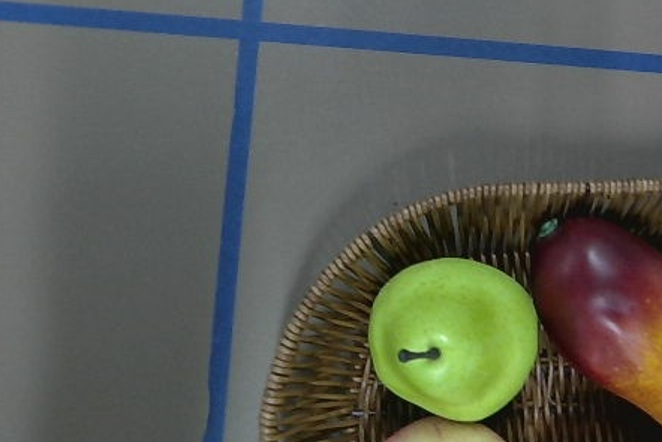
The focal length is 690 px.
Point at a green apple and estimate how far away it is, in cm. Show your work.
Pixel: (453, 325)
Edges: (376, 296), (528, 373)
Apparent size = √((528 - 376)² + (373 - 296)²) = 170 px
Actual size ≈ 7.3 cm
Distance = focal length · actual size / apparent size = 690 · 7.3 / 170 = 29.6 cm
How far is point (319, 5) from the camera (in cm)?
35.7
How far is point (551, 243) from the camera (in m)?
0.313
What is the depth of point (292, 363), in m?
0.315
